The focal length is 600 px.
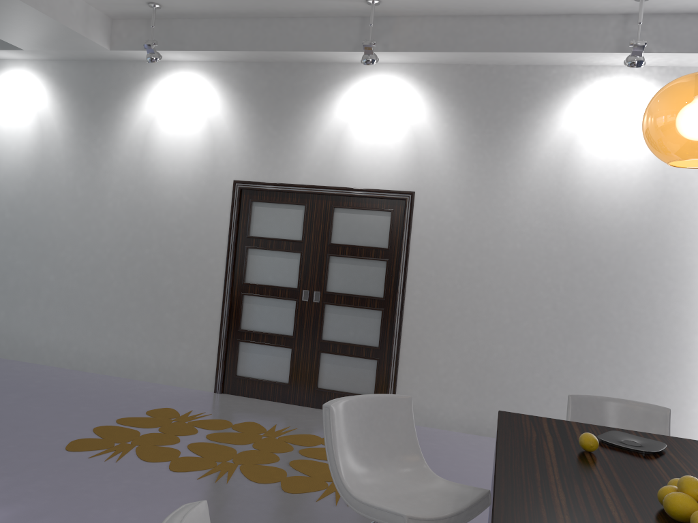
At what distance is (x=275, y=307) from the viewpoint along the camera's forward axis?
5.73 metres

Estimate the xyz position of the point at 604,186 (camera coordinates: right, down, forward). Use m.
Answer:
(2.11, -0.61, 4.98)

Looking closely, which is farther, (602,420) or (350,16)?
(350,16)

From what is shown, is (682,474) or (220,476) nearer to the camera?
(682,474)

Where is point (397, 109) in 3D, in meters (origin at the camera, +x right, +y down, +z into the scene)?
(0.43, -1.37, 5.43)

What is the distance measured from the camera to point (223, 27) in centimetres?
554

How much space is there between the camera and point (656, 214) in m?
4.88

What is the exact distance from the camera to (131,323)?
6.08m

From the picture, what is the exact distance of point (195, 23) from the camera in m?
5.62

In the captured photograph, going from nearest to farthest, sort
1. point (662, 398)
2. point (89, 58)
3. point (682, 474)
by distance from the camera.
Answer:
point (682, 474), point (662, 398), point (89, 58)

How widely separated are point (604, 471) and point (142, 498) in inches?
96.1

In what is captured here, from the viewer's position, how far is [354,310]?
18.2 ft

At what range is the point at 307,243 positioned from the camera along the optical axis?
18.5ft

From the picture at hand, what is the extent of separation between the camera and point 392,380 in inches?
212

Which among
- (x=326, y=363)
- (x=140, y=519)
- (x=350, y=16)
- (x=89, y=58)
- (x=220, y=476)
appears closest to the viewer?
(x=140, y=519)

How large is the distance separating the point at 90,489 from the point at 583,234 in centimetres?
405

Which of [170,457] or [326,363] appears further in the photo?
[326,363]

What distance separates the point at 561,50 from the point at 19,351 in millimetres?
6032

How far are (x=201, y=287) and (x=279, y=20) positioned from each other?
8.52ft

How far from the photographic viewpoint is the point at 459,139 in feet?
17.3

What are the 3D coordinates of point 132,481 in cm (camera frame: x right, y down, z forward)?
(-127, 129, 354)

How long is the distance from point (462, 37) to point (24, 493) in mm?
4456

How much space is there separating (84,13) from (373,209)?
3.15 meters
